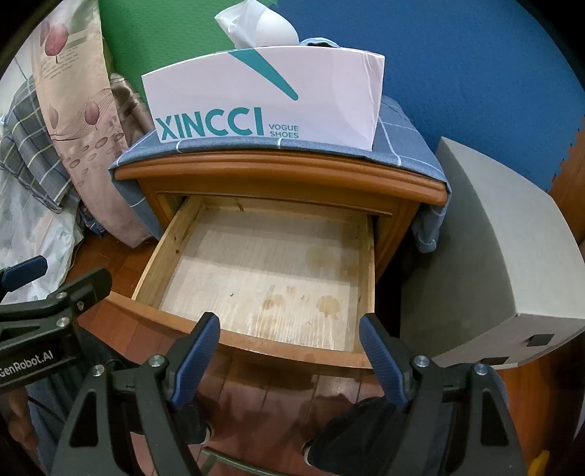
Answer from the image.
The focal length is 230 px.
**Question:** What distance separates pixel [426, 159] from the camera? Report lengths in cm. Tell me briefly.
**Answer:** That's 21.8 cm.

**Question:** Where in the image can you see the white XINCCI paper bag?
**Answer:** [274, 99]

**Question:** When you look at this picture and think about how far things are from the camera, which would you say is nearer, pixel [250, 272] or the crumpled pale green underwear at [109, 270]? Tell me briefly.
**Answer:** The camera can't see the crumpled pale green underwear from here.

